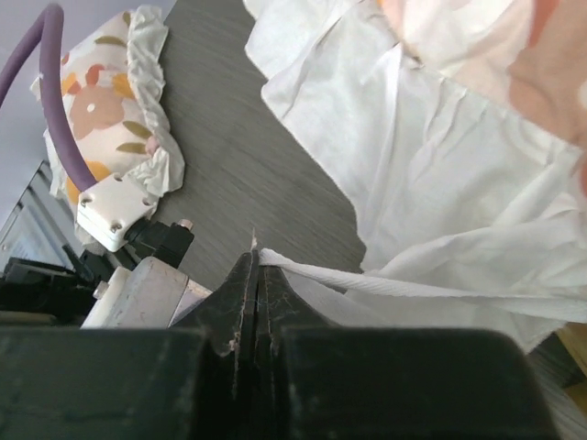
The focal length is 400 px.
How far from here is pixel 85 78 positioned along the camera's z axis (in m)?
0.412

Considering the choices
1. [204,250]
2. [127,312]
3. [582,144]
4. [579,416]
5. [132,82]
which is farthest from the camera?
[132,82]

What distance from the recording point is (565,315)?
148 millimetres

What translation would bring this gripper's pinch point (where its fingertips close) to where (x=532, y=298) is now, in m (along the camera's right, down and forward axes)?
(0.101, 0.011, 0.002)

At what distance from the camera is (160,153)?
382mm

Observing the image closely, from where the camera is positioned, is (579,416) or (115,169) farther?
(115,169)

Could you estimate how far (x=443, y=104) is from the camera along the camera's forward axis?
0.187 meters

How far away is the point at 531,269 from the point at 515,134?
5.3 cm

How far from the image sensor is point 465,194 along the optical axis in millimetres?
169

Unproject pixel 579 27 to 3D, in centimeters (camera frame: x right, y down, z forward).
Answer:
(9.9, -6.7, 14.5)

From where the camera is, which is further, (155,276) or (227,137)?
(227,137)

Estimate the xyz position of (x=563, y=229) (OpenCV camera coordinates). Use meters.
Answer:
(0.092, 0.003, 0.142)

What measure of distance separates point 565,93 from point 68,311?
0.267 meters

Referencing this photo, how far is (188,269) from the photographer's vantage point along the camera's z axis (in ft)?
1.224

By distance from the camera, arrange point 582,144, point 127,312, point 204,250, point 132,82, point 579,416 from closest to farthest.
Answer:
point 127,312, point 582,144, point 579,416, point 204,250, point 132,82

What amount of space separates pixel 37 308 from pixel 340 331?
0.242 meters

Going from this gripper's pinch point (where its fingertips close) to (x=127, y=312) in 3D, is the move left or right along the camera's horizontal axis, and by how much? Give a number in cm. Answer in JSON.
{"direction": "left", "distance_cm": 3.0}

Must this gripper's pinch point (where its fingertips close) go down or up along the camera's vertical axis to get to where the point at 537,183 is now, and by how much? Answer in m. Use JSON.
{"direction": "up", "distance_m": 0.031}

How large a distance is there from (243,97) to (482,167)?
0.282 m

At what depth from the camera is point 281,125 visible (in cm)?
36.5

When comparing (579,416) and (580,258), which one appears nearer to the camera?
(580,258)

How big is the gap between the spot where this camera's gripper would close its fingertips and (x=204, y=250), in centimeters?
23.3

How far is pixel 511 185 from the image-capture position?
15.8cm

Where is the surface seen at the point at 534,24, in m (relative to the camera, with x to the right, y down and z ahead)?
(0.094, -0.077, 0.162)

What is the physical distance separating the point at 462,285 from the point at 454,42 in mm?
111

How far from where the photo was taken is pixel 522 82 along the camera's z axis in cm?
16.1

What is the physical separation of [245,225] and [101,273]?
0.617ft
